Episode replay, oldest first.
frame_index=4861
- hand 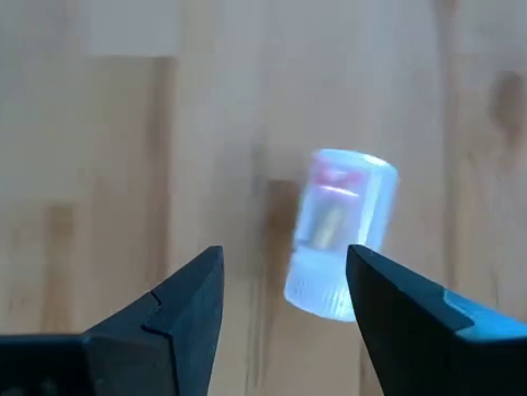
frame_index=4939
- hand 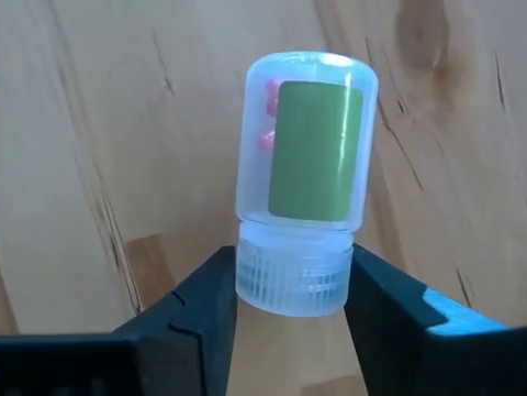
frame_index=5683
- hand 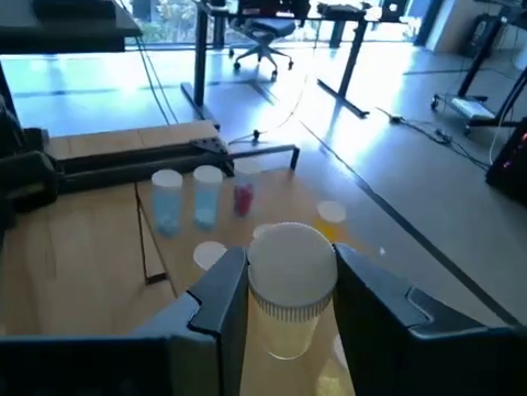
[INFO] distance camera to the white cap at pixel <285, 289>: 91mm
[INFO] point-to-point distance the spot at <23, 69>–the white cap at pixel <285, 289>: 3379mm
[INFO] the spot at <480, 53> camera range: 3142mm
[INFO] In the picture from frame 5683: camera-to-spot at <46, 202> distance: 305mm
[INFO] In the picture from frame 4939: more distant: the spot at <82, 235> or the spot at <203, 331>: the spot at <82, 235>
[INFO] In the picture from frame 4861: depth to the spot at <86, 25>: 164mm
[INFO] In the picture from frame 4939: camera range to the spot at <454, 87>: 110mm
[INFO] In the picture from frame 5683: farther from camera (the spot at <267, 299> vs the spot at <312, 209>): the spot at <312, 209>
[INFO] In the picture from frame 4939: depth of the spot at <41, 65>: 112mm
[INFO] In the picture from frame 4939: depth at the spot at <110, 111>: 112mm
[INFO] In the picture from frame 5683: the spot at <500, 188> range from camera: 2463mm
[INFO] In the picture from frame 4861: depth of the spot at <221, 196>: 161mm
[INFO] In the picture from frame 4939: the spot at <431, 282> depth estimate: 115mm
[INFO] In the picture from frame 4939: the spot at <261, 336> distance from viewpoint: 117mm
